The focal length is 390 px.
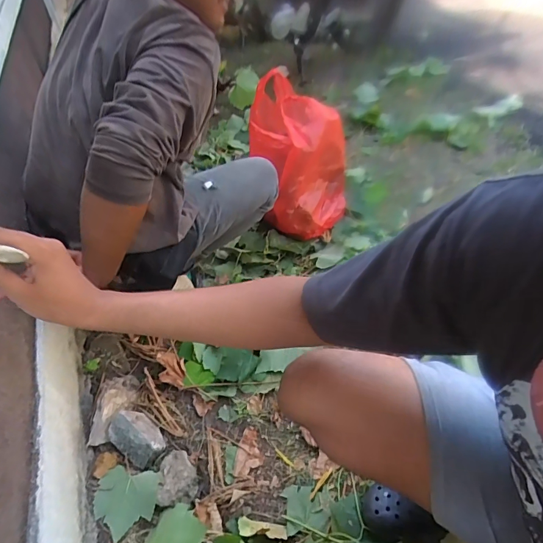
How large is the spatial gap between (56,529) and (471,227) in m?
0.776

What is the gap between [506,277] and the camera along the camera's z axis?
9.72 inches

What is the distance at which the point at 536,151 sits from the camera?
168.7 cm

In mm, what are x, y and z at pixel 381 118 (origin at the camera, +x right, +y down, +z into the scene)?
(631, -879, 2227)

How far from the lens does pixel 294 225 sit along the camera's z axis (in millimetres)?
1314

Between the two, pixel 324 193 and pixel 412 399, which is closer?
pixel 412 399

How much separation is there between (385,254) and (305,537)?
2.182 feet

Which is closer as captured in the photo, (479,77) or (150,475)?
(150,475)

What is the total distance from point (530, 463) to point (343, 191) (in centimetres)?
125.6

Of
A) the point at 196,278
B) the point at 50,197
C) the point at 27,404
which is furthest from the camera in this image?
the point at 196,278

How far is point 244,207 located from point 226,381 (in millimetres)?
461

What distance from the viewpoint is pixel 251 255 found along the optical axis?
1.272 m

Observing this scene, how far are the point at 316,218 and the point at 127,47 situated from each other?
81.0 cm

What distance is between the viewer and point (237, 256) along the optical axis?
131.1cm

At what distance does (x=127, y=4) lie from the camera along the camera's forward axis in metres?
0.706

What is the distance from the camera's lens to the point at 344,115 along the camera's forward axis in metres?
2.233

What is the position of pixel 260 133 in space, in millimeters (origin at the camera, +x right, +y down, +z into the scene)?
(-34, -440, 1239)

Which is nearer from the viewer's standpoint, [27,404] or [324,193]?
[27,404]

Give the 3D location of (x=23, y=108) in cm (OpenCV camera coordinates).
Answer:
(-79.8, -52.3, 125.0)

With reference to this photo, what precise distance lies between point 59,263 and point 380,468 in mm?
462

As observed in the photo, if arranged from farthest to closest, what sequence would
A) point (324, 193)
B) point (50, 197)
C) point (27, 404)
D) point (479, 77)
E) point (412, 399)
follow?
point (479, 77) → point (324, 193) → point (50, 197) → point (27, 404) → point (412, 399)

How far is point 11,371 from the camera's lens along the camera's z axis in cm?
70.5

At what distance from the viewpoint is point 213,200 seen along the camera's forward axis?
0.980 meters
